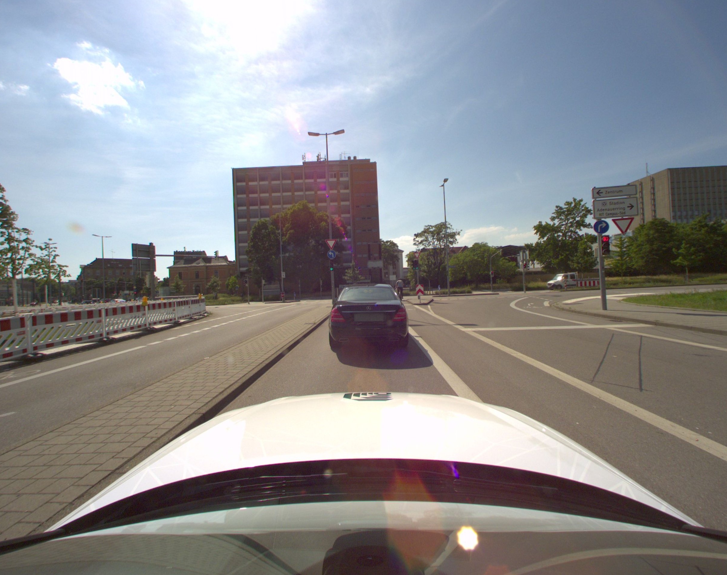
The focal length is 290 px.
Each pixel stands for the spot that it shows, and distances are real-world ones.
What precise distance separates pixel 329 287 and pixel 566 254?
45337mm

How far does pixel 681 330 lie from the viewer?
325 inches

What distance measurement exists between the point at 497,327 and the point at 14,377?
11.9m

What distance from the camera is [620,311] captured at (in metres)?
11.8

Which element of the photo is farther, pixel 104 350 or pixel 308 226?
pixel 308 226

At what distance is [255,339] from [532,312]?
40.3 ft

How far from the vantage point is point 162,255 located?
2691 centimetres

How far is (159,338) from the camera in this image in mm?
9940

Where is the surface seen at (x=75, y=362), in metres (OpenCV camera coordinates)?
(-6.68, 1.71, 6.80)

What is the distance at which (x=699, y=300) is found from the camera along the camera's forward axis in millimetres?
12040

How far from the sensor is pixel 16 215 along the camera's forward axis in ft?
36.9

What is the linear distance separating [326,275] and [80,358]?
182 feet

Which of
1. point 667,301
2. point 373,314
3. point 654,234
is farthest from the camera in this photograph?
point 654,234

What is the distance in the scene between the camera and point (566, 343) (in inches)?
274

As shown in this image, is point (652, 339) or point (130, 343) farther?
point (130, 343)

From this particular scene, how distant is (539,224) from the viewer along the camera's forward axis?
51912mm

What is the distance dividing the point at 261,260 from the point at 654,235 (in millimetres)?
72263

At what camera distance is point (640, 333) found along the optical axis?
797 centimetres

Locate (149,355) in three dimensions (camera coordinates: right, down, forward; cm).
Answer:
(-524, 162, 714)

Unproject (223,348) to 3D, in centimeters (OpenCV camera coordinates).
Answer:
(-315, 135, 659)

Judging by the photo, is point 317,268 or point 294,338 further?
point 317,268

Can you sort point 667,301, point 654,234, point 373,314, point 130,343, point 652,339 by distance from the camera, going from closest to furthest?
point 373,314 → point 652,339 → point 130,343 → point 667,301 → point 654,234

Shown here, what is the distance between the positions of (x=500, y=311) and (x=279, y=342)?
37.4 feet
